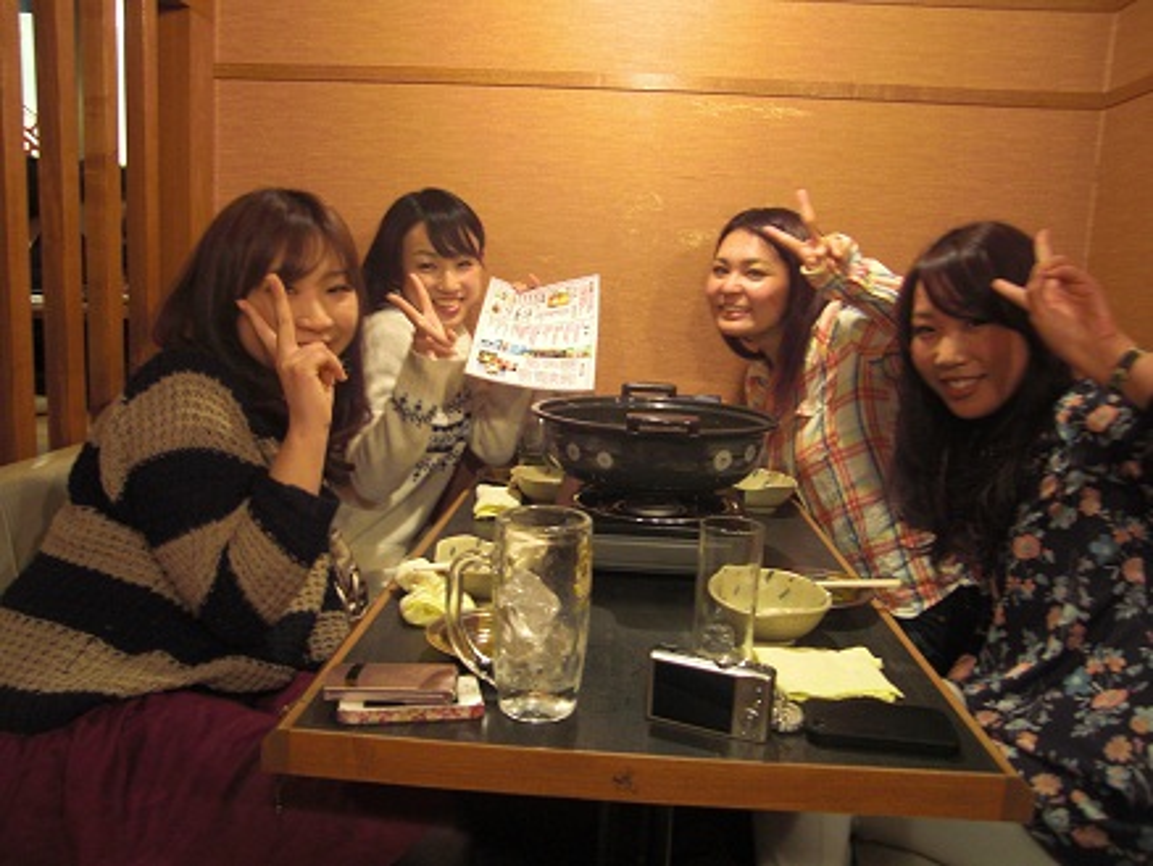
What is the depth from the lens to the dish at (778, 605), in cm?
99.8
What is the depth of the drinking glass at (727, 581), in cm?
93.5
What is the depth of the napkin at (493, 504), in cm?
150.0
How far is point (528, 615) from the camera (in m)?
0.759
